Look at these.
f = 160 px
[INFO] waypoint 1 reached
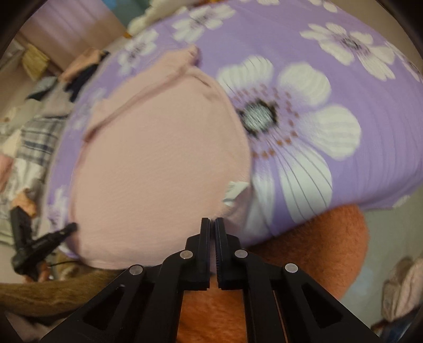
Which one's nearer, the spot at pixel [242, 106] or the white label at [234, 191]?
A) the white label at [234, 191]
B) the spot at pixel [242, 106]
A
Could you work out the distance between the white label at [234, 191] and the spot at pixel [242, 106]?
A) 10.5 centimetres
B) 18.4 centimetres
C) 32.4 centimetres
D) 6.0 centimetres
A
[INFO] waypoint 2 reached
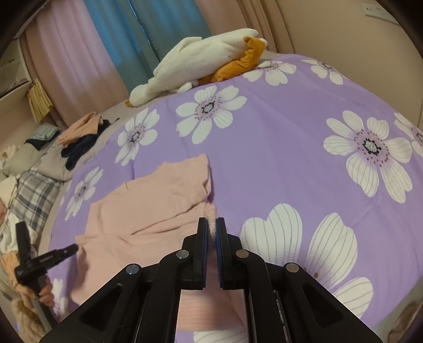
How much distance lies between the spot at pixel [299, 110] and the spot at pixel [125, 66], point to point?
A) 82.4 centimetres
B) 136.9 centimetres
B
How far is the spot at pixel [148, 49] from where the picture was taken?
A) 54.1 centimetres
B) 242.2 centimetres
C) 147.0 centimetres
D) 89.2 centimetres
D
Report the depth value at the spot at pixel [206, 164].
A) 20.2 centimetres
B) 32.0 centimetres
B
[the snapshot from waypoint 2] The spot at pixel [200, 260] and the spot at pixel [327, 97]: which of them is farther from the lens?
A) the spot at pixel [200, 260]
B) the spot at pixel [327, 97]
B
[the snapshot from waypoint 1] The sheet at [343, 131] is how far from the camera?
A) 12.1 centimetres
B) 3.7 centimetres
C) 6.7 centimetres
A
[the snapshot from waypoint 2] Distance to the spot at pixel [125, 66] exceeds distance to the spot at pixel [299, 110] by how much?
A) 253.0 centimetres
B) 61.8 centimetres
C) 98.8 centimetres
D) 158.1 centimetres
B
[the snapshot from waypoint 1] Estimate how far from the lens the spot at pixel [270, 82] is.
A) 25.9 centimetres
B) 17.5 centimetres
B
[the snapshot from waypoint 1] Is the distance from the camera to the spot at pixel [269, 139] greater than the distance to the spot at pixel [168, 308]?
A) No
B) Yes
B
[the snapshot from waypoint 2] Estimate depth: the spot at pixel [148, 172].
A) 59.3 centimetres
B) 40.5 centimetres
B
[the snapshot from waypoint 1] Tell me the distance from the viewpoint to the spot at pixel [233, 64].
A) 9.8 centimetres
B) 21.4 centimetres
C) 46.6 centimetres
B
